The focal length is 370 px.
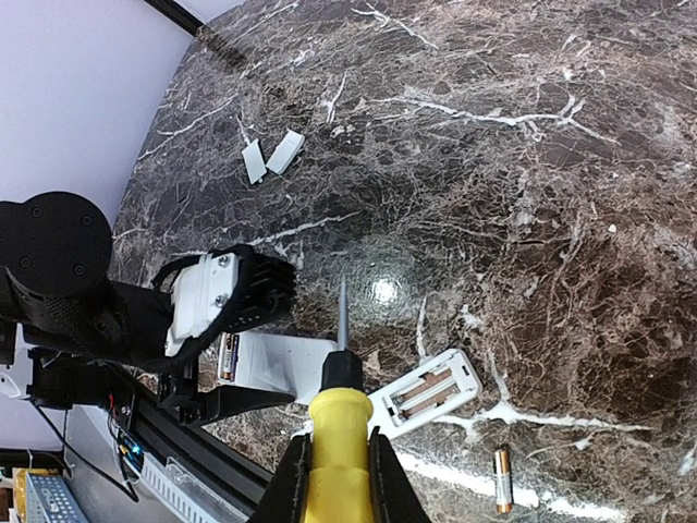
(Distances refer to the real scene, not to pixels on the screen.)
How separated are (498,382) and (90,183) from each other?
753 mm

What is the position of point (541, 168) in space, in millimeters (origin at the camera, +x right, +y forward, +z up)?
(149, 240, 69)

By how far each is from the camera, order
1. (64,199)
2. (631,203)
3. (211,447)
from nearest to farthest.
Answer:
(64,199), (631,203), (211,447)

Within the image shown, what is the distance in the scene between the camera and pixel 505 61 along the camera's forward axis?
0.901 feet

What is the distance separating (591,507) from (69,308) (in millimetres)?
315

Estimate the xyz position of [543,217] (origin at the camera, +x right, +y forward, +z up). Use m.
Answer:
(0.143, 0.231, 0.031)

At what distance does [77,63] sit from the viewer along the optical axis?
54.1cm

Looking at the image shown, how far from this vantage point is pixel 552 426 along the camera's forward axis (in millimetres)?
193

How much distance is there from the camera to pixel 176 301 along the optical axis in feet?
0.697

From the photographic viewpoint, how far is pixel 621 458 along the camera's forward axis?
6.35 inches

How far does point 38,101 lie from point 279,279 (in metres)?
0.684

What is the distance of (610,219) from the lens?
20.4 cm

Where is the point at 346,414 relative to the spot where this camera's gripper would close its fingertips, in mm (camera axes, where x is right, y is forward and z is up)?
(2, 0, 11)

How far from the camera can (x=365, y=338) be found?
283mm

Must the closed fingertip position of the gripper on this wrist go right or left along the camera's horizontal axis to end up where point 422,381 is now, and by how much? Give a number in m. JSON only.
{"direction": "right", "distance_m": 0.055}

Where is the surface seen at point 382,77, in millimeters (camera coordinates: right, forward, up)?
(45, 345, 187)

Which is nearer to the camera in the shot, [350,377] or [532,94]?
[350,377]

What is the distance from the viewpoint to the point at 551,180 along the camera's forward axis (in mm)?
234

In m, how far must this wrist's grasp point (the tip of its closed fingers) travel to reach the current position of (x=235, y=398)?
0.153

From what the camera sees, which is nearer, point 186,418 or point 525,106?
point 186,418

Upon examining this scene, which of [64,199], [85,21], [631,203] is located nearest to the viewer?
[64,199]

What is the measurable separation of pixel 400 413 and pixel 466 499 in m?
0.079

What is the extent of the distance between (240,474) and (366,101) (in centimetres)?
38.5

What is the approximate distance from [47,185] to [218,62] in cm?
39.4

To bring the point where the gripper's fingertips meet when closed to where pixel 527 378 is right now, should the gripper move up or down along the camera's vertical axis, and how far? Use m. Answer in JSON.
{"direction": "down", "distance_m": 0.023}

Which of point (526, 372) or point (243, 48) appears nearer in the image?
point (526, 372)

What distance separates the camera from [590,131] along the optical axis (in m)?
0.223
